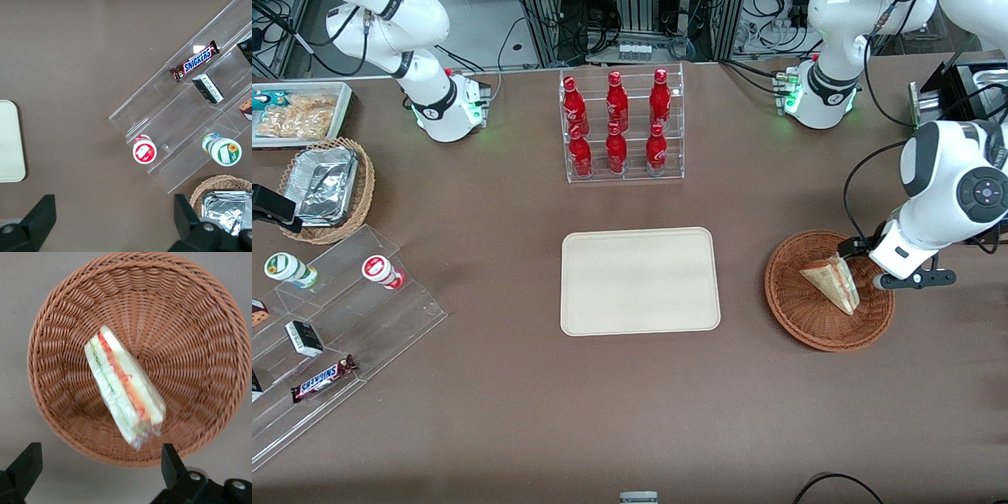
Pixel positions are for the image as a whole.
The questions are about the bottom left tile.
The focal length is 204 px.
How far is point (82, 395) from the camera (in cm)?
32.7
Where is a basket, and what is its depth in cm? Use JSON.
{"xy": [201, 331], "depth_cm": 29.0}
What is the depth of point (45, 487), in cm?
40.0
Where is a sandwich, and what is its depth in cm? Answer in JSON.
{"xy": [124, 390], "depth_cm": 23.1}
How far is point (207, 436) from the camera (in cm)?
28.6
